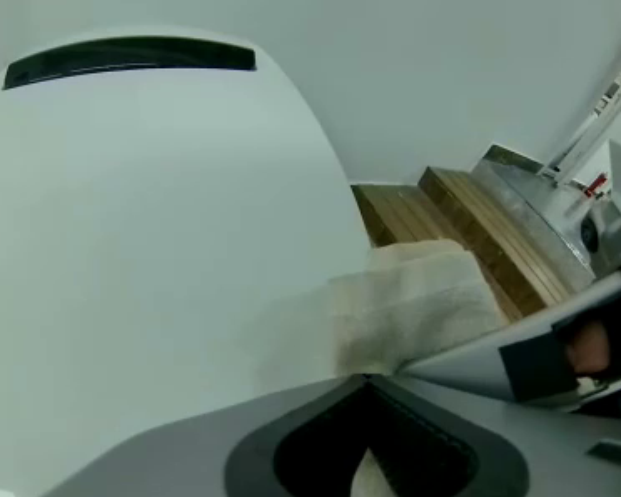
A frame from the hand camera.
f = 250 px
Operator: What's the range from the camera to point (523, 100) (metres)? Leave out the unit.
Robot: 0.789
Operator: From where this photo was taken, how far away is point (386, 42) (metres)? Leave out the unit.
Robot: 0.533
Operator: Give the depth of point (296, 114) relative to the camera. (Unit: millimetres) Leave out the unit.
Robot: 251
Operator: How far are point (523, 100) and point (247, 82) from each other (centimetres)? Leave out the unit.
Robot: 123.7
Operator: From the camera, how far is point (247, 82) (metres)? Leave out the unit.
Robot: 0.257
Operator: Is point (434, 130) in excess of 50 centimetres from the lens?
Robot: yes
